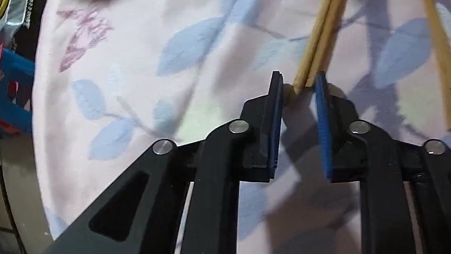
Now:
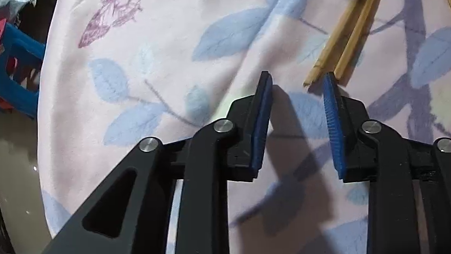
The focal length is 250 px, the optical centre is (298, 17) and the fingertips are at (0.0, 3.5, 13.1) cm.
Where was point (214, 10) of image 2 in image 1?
[172, 25]
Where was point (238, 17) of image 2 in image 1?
[194, 29]
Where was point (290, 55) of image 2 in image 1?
[245, 63]
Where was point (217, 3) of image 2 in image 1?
[175, 17]
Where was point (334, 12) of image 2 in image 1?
[291, 15]
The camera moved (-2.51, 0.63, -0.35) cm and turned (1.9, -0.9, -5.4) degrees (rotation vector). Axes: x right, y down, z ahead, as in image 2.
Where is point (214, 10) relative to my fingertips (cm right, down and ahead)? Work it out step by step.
In image 1: (172, 25)
Lens distortion: too large to triangulate
Estimated depth ≈ 15.3 cm
Right of the camera ≈ -5.4 cm
Down from the camera ≈ -0.4 cm
From the fingertips = (right, down, depth) - fingertips = (-5.4, -0.4, 15.3) - (0.0, 3.5, 13.1) = (-5.4, -3.9, 2.2) cm
Is that point where the fingertips would close? no
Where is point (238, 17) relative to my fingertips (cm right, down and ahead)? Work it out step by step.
In image 1: (194, 29)
Lens distortion: too large to triangulate
Estimated depth ≈ 15.1 cm
Right of the camera = (x - centre x) * depth / focal length = (238 - 298) * 15.1 / 250 = -3.6 cm
Down from the camera = (y - centre y) * depth / focal length = (17 - 17) * 15.1 / 250 = 0.0 cm
From the fingertips = (right, down, depth) - fingertips = (-3.6, 0.0, 15.1) - (0.0, 3.5, 13.1) = (-3.6, -3.5, 2.0) cm
Is that point where the fingertips would close? no
